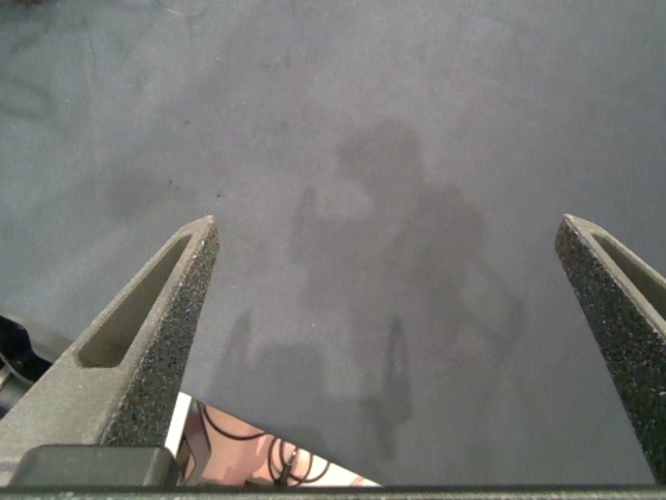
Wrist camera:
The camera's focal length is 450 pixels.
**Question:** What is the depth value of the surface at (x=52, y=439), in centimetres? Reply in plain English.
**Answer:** Measured from the camera, the surface at (x=52, y=439) is 6.6 cm away.

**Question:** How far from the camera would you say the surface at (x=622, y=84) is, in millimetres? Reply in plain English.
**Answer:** The surface at (x=622, y=84) has a depth from the camera of 356 mm.

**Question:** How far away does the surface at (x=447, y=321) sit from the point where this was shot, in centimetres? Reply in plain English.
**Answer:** In camera coordinates, the surface at (x=447, y=321) has a depth of 31.2 cm.

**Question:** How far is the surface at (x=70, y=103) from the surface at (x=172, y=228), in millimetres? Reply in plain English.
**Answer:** Between the surface at (x=70, y=103) and the surface at (x=172, y=228), the distance is 111 mm.

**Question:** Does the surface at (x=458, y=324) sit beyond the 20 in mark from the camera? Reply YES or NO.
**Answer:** NO

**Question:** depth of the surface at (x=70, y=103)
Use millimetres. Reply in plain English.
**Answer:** The distance between the lens and the surface at (x=70, y=103) is 309 mm.

